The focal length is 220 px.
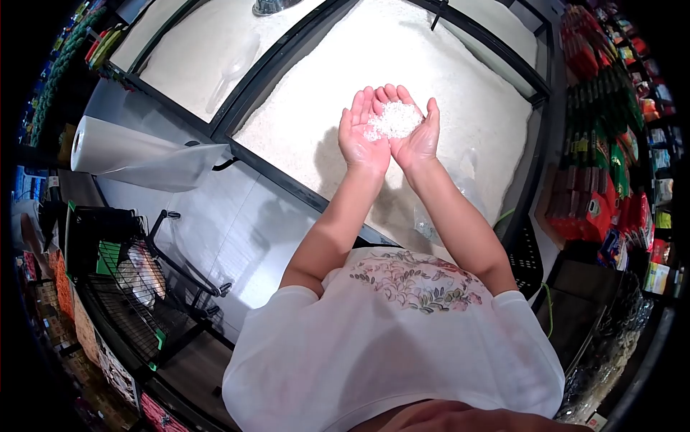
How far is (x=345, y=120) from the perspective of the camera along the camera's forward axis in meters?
0.303

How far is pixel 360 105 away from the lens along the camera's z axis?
1.004ft

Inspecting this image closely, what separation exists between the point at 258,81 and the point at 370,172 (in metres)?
0.399

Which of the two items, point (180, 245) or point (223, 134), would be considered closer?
point (223, 134)

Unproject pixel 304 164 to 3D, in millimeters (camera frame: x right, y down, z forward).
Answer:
(-119, -114, 536)

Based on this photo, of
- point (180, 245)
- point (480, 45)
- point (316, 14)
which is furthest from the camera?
point (180, 245)

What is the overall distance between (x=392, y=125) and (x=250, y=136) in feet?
1.269

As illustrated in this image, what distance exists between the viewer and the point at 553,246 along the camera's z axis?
128.4cm

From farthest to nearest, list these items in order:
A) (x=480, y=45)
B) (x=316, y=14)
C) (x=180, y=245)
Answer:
(x=180, y=245) → (x=480, y=45) → (x=316, y=14)

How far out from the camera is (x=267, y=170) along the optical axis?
450 millimetres

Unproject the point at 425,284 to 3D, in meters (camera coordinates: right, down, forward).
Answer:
(0.086, 0.087, 0.240)

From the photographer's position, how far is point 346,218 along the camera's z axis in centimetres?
31.7

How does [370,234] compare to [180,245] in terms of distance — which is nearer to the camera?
[370,234]

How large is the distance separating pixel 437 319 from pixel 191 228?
1.598m

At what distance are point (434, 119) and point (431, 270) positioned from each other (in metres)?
0.211

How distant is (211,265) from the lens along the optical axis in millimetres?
1240

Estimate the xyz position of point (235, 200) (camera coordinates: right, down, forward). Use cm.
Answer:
(-73.3, -6.4, 125.8)

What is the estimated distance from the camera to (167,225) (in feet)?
3.983

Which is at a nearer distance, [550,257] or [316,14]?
[316,14]

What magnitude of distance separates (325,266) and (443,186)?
21.1 centimetres

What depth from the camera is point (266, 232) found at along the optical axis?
4.118ft

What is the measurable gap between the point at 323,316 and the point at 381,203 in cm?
40.0

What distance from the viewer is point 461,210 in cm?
28.8
